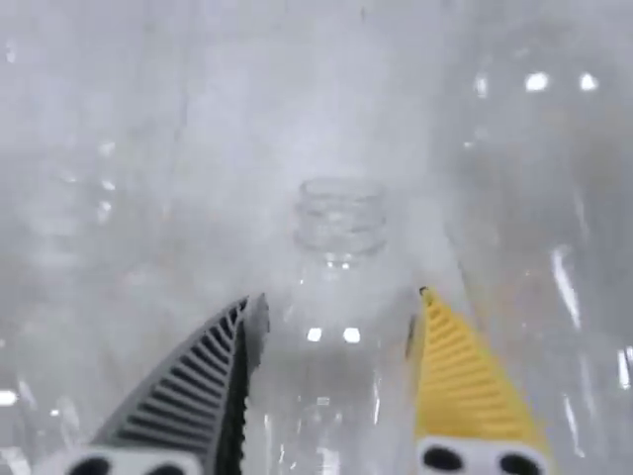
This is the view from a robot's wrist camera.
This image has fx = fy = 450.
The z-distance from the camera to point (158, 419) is 10 cm.
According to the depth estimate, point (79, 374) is 15 cm from the camera.
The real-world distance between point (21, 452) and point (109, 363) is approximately 4 cm.
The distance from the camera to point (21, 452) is 15 cm.
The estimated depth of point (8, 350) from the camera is 14 cm.
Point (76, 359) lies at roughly 15 cm from the camera.
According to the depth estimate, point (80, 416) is 15 cm from the camera.
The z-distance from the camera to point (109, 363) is 15 cm.
